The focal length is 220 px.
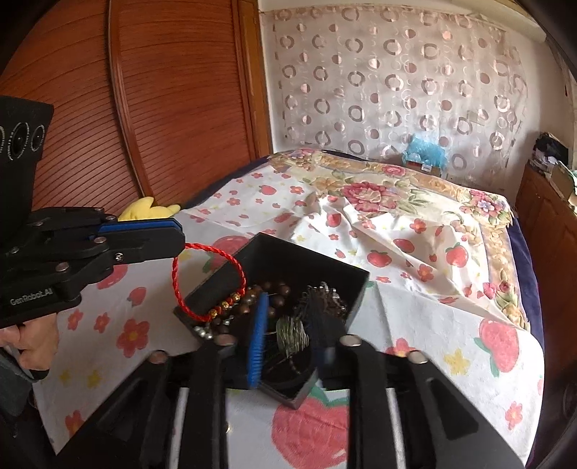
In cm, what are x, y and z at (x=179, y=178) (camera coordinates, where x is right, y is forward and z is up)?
(-48.5, 88.8, 29.3)

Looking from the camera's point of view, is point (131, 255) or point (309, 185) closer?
point (131, 255)

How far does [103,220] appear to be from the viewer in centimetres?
11.0

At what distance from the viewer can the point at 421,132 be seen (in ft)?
4.620

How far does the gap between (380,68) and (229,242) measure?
6.029 feet

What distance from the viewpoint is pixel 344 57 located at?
130.0 centimetres

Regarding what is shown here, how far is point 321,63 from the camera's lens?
1.424 meters

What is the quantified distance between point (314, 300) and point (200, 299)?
0.421 feet

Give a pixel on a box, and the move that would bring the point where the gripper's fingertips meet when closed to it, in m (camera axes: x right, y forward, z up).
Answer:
[288,263], offset (0.000, 0.102, 0.016)

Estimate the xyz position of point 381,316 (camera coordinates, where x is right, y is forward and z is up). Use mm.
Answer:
(98, 209, -77)

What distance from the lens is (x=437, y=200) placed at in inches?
33.96

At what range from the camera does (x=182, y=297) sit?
251mm

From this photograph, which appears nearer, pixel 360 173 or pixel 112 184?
pixel 112 184

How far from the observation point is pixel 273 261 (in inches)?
9.53

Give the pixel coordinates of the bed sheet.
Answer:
[414, 346]

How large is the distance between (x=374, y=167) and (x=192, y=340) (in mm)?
1210

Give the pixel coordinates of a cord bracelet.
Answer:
(209, 284)

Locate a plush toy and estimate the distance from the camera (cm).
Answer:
(148,209), 56.2 cm

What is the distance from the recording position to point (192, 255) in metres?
0.311

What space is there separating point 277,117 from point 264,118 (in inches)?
5.15
